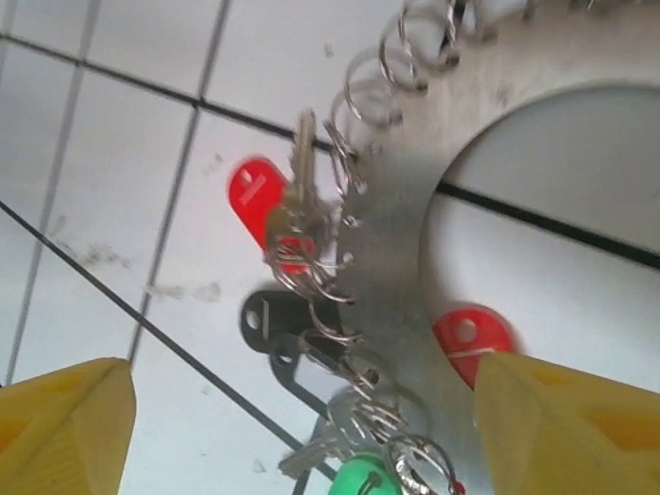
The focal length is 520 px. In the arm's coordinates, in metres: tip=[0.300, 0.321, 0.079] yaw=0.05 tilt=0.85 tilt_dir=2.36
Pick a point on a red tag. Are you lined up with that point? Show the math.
Red tag: pixel (470, 332)
Where the gripper would land if lowered straight down: (453, 334)
Offset right in the image ≈ 0.005 m
Offset up in the image ≈ 0.001 m
Image right, in the arm's axes = (cos(yaw), sin(yaw)) = (cos(0.05), sin(0.05)) = (0.999, 0.050)
Image up, in the arm's axes = (-sin(yaw), cos(yaw)) = (-0.050, 0.999)
Move = offset right × image right + offset up × image up = 0.005 × (0.999, 0.050) + 0.001 × (-0.050, 0.999) = (0.005, 0.001) m
Target = tip + move = (0.300, 0.321) + (0.005, 0.001) = (0.305, 0.322) m
Distance to move = √(0.005² + 0.001²) = 0.005 m
Lined up (within 0.02 m)? 0.005 < 0.02, so yes
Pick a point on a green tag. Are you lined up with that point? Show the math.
Green tag: pixel (364, 481)
Where the gripper would land if lowered straight down: (453, 334)
Offset right in the image ≈ -0.029 m
Offset up in the image ≈ -0.046 m
Image right, in the arm's axes = (cos(yaw), sin(yaw)) = (cos(0.05), sin(0.05)) = (0.999, 0.050)
Image up, in the arm's axes = (-sin(yaw), cos(yaw)) = (-0.050, 0.999)
Move = offset right × image right + offset up × image up = -0.029 × (0.999, 0.050) + (-0.046) × (-0.050, 0.999) = (-0.027, -0.047) m
Target = tip + move = (0.300, 0.321) + (-0.027, -0.047) = (0.273, 0.274) m
Distance to move = √((-0.027)² + (-0.047)²) = 0.054 m
Lined up (within 0.02 m)? 0.054 ≥ 0.02, so no
